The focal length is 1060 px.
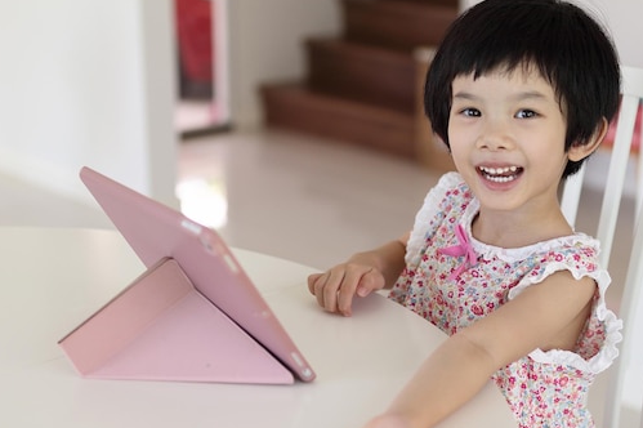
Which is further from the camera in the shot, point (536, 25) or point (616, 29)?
point (616, 29)

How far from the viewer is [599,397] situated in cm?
258

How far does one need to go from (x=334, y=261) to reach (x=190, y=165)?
147 cm

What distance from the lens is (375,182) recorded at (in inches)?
173

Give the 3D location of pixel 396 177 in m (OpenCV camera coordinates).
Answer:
(0.31, -0.15, 4.45)

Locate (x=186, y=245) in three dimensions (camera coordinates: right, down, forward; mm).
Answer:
(-132, 31, 1041)

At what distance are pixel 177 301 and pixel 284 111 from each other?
13.9ft

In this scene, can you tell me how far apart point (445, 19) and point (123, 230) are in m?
3.93

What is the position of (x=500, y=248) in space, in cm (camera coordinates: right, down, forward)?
(23, 4, 135)

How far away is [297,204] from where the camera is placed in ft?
13.5

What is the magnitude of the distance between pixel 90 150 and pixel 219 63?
1.47 meters

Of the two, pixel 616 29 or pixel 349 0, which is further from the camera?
pixel 349 0

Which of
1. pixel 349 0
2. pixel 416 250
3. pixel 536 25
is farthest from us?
pixel 349 0

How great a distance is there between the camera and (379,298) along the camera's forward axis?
4.38 ft

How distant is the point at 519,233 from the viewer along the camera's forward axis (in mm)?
1344

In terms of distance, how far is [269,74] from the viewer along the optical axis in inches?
218

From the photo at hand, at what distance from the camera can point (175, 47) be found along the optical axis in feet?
18.3

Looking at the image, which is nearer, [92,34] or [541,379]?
[541,379]

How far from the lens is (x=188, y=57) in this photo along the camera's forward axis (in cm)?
553

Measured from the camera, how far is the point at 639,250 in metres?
1.42

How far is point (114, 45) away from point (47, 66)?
485 millimetres

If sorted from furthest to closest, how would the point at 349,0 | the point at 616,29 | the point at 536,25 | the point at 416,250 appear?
the point at 349,0, the point at 616,29, the point at 416,250, the point at 536,25

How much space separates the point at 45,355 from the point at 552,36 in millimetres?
677
